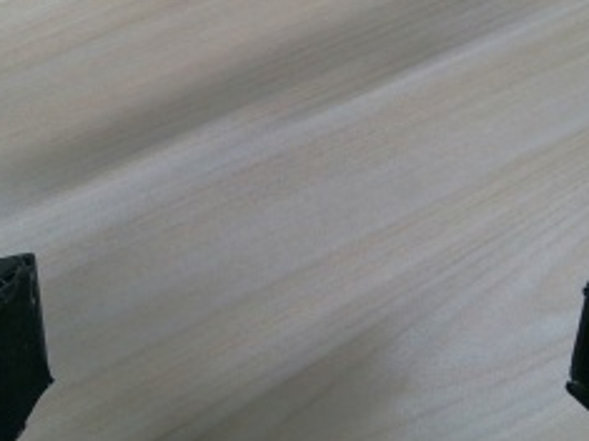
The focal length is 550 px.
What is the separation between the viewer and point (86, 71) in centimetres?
14.6

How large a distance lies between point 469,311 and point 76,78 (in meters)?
0.123

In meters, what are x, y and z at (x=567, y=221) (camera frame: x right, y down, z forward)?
(0.076, 0.001, 0.157)

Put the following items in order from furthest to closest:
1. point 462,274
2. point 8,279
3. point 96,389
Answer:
point 462,274 → point 96,389 → point 8,279

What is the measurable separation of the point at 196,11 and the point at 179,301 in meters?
0.083

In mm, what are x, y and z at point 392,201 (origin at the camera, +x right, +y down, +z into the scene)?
(26, -5, 150)

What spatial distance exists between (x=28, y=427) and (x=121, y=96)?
87 mm

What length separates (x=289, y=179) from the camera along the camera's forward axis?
0.148 m

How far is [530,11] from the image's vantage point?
0.173 m

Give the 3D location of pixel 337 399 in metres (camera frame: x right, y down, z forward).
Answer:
(0.010, 0.045, 0.135)

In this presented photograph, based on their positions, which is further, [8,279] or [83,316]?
[83,316]

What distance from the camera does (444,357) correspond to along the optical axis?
0.142m

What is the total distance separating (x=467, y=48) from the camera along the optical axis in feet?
0.545

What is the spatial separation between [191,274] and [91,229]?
0.028 metres

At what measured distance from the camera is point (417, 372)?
0.458 ft

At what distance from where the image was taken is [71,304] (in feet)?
0.429

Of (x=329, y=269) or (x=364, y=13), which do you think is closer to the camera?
(x=329, y=269)

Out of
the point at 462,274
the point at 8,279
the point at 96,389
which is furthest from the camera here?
the point at 462,274

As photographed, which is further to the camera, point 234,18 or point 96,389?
point 234,18

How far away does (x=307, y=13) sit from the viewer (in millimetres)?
161

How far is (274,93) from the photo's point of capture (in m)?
0.153

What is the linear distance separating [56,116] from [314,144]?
0.228 feet

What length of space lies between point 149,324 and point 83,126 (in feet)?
0.182
